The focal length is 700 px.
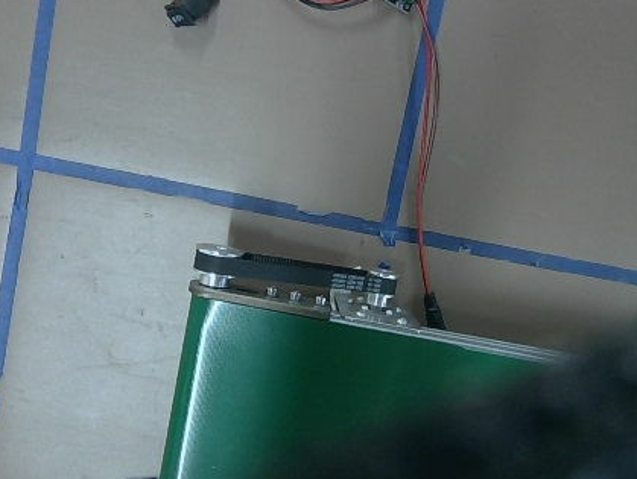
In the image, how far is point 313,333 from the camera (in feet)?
1.32

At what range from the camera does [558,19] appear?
45.4 centimetres

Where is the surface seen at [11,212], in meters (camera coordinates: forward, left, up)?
(0.457, 0.199, 0.018)

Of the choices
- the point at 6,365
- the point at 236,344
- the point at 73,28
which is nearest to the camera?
the point at 236,344

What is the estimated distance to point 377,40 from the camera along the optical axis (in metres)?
0.45

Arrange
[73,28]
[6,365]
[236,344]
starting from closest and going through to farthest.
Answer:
[236,344], [73,28], [6,365]

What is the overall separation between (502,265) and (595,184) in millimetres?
81

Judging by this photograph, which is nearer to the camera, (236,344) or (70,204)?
(236,344)

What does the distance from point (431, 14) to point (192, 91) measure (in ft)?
0.53

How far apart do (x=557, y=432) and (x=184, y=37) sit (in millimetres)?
358

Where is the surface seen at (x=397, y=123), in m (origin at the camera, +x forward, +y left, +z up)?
(0.459, -0.051, 0.075)

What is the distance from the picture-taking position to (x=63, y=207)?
1.502 feet

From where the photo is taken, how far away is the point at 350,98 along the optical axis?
1.495 feet

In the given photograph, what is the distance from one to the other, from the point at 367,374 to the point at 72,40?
276 millimetres

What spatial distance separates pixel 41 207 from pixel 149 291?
8.8cm

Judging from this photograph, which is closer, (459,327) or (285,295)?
(285,295)

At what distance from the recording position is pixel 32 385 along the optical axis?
1.556 ft

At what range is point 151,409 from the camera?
48.0cm

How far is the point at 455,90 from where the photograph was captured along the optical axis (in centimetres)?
45.8

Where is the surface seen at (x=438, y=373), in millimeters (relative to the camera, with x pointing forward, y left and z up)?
(410, -70, -78)

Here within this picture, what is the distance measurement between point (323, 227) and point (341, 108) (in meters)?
0.08

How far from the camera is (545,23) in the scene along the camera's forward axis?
1.491 ft

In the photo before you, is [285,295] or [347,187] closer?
[285,295]
